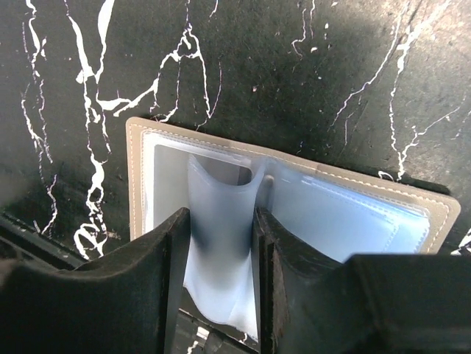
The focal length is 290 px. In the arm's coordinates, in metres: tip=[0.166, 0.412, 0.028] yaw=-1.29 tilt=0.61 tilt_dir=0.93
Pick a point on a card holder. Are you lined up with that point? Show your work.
Card holder: at (346, 213)
Going straight down, the gripper lands at: (220, 212)
Error right in the picture ≈ 0.060 m
Error up in the picture ≈ 0.007 m
Picture right, in the arm's axes = (cos(yaw), sin(yaw)) = (cos(-1.29), sin(-1.29)) = (0.277, -0.961)
Picture up, in the arm's axes = (-sin(yaw), cos(yaw)) = (0.961, 0.277)
Move = error right · picture right + error up · picture up = 0.060 · (0.277, -0.961) + 0.007 · (0.961, 0.277) = (0.023, -0.056) m
Target = tip + move = (0.166, 0.412) + (0.023, -0.056) = (0.189, 0.356) m
Distance to move = √(0.023² + (-0.056)²) = 0.061 m
Lined up (within 0.02 m)? 0.061 ≥ 0.02, so no
